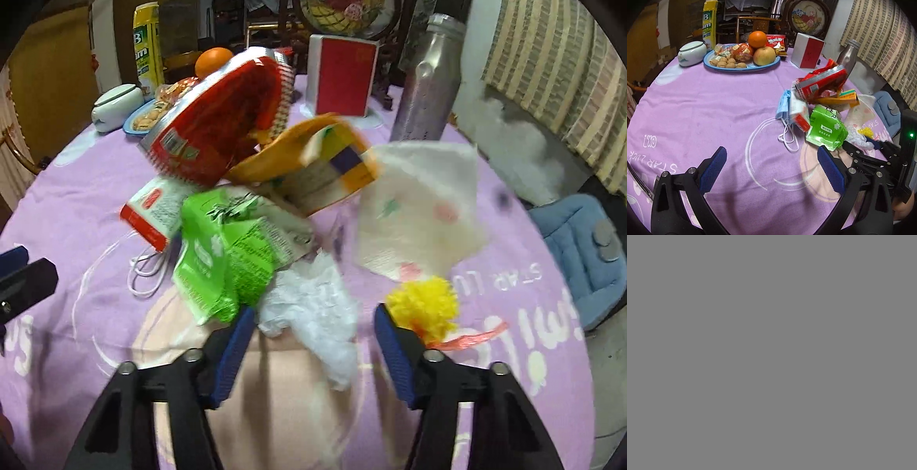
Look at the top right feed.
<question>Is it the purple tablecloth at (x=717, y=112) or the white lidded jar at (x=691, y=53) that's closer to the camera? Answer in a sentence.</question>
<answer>Of the purple tablecloth at (x=717, y=112) and the white lidded jar at (x=691, y=53), the one in front from the camera's view is the purple tablecloth.</answer>
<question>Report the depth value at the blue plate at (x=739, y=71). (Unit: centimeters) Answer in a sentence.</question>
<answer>Seen from the camera, the blue plate at (x=739, y=71) lies at a depth of 30.7 centimeters.</answer>
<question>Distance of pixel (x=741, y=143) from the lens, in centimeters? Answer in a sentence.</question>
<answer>From the viewpoint of this photo, pixel (x=741, y=143) is 18.6 centimeters away.</answer>
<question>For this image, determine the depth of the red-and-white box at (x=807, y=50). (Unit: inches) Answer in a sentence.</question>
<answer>The red-and-white box at (x=807, y=50) lies at roughly 14.5 inches from the camera.</answer>
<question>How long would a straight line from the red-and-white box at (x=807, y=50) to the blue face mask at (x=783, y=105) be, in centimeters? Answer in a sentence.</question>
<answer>The red-and-white box at (x=807, y=50) and the blue face mask at (x=783, y=105) sit about 30.0 centimeters from each other.</answer>
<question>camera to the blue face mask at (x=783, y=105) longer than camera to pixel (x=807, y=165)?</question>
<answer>Yes</answer>
